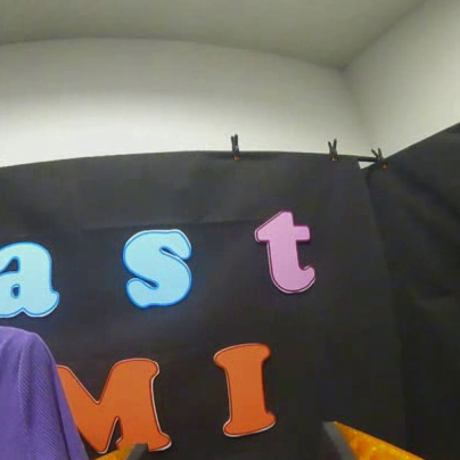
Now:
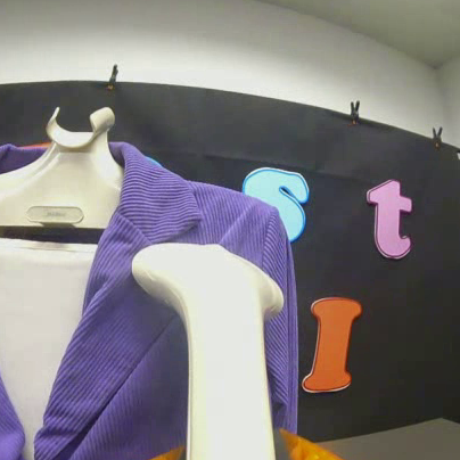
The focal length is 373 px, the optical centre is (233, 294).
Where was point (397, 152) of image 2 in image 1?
[287, 178]
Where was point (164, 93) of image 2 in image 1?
[41, 173]
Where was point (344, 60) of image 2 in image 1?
[234, 86]
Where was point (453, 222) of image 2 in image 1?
[362, 238]
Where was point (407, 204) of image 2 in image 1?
[303, 232]
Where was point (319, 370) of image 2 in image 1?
[238, 415]
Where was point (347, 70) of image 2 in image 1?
[238, 96]
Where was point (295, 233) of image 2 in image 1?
[180, 295]
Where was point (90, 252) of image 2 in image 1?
out of view
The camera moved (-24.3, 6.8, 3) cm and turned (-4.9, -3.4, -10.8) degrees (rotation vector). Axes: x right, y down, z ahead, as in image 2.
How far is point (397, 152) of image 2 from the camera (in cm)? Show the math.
Same point in image 1: (287, 178)
Lens distortion: too large to triangulate
Depth ≈ 118.2 cm
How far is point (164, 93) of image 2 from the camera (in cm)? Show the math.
Same point in image 1: (41, 173)
Lens distortion: too large to triangulate
Depth ≈ 98.5 cm
